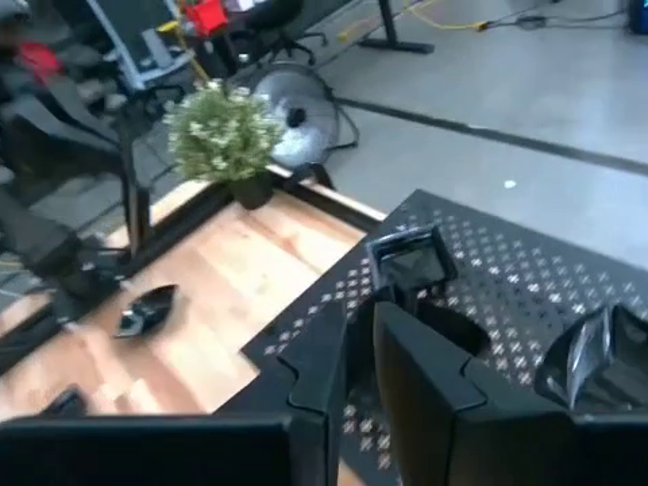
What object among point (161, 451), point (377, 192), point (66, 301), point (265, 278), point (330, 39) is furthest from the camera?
point (330, 39)

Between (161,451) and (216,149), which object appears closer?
(161,451)

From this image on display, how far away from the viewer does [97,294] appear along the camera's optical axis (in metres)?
0.732

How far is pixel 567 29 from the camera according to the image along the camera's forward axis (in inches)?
103.69

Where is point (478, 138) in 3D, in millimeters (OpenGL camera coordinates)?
(763, 517, -2160)

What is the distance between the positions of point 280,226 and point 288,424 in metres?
0.698

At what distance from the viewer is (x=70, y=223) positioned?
2.945 m

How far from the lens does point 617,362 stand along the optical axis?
0.791 feet

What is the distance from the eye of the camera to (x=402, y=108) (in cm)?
262.4

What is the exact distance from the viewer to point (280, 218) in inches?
29.27

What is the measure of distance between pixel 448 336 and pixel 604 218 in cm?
158.4

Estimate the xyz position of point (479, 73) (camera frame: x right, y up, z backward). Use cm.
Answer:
(93.5, 101.8, -262.0)

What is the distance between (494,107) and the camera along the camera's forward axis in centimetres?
231.3

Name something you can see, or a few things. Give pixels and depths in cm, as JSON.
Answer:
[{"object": "square plate", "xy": [412, 255], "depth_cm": 36.1}]

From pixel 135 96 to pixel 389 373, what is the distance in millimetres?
3787

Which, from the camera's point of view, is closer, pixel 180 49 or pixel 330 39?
pixel 180 49

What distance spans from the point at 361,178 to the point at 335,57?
5.911 ft

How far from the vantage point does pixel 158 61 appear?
3.041 m
